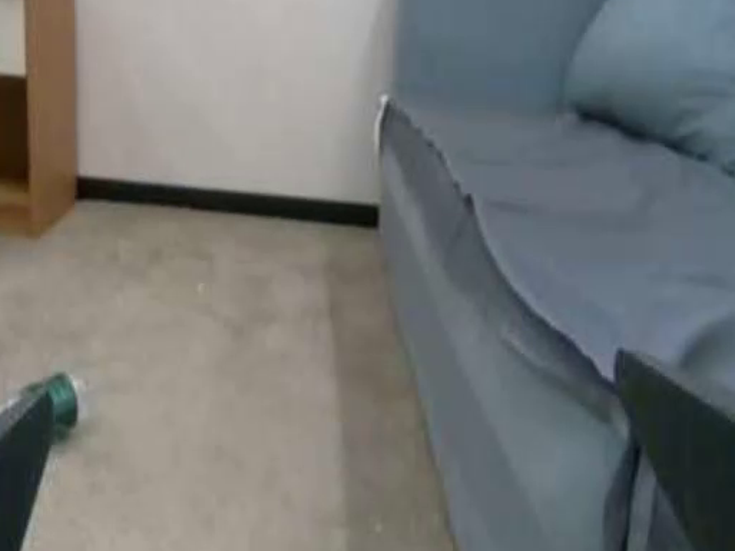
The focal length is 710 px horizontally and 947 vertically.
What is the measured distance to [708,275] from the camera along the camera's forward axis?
58.6 cm

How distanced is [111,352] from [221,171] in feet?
2.631

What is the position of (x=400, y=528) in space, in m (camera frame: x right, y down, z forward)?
(0.036, 0.223, 0.828)

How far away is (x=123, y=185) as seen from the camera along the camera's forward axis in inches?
72.22

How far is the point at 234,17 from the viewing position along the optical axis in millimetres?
1773

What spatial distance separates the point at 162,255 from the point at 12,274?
0.320 m

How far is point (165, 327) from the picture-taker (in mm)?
1212

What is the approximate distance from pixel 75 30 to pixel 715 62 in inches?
55.18

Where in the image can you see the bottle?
(55, 398)

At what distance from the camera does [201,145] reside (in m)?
1.831

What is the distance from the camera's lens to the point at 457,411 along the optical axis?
724mm

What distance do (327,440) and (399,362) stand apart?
27.7cm

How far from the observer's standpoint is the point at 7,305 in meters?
1.203

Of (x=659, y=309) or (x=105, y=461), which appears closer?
(x=659, y=309)

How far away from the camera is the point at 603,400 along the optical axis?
42.4 cm

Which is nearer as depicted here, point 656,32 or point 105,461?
point 105,461

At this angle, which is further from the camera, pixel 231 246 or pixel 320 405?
pixel 231 246

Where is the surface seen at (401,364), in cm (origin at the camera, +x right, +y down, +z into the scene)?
(5.4, 11.4, 121.2)
